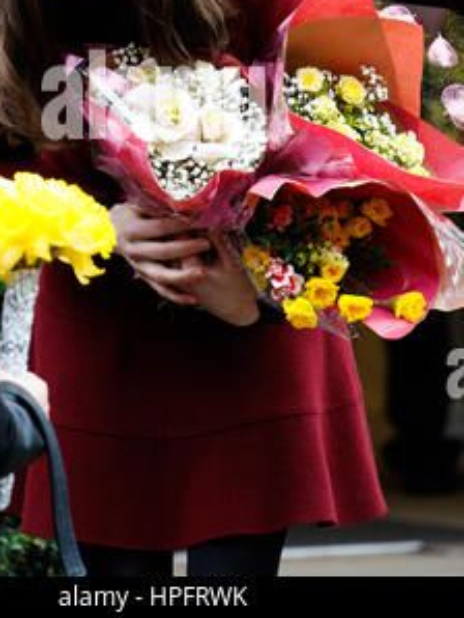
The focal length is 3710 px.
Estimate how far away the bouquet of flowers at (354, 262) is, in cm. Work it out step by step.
Opposite edges: (243, 258), (441, 258)
Actual size ≈ 31.0 cm
Size in the image = 441 − 243 = 198 px
Depth = focal length × actual size / size in the image = 3710 × 31.0 / 198 = 580.9 cm
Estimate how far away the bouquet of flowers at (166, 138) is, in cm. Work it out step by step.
Opposite edges: (88, 136), (267, 137)
Actual size ≈ 27.9 cm
Size in the image = √((267 − 88)² + (137 − 136)²) = 179 px
Depth = focal length × actual size / size in the image = 3710 × 27.9 / 179 = 578.3 cm
